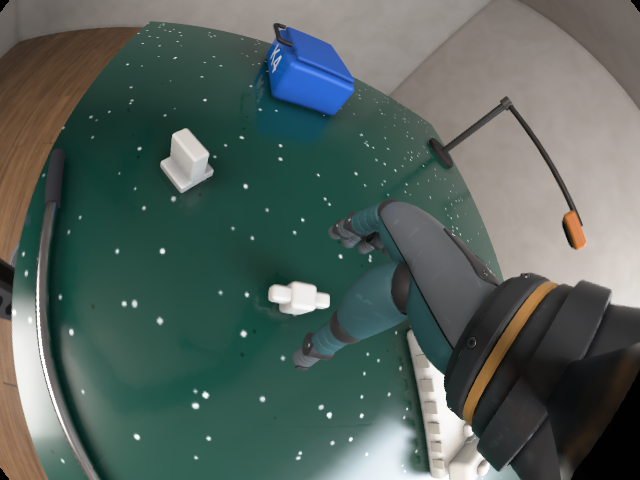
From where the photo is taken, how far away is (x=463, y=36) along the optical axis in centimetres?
180.9

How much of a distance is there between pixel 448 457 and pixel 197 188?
55.1 cm

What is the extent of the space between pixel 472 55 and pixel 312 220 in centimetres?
321.6

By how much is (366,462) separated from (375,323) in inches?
10.77

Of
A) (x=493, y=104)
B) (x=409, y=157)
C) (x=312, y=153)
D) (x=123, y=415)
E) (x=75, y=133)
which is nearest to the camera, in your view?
(x=123, y=415)

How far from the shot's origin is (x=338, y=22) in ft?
6.008

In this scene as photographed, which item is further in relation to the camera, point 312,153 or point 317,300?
point 312,153

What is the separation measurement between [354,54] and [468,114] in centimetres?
154.5

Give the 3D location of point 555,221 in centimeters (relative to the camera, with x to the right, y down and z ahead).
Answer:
(209.2, -16.4, 135.2)

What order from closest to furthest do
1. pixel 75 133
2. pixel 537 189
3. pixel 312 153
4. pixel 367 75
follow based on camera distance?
1. pixel 75 133
2. pixel 312 153
3. pixel 537 189
4. pixel 367 75

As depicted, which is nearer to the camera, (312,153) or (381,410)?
(381,410)

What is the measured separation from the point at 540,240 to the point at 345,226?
2.371 metres

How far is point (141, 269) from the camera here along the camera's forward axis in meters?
0.183

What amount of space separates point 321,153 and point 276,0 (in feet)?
8.292

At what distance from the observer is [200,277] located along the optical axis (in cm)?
21.5

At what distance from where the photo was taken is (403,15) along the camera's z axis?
1.743 metres

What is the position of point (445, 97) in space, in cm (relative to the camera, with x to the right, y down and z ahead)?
(153.0, -173.7, 223.7)

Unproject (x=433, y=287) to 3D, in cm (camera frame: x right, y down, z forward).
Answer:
(4.1, 1.7, 7.7)

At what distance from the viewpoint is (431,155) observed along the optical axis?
0.732 metres

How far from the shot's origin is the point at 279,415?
194 mm

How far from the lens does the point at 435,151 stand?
760mm

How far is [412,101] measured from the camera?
265.7 centimetres

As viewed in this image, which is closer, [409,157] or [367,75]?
[409,157]
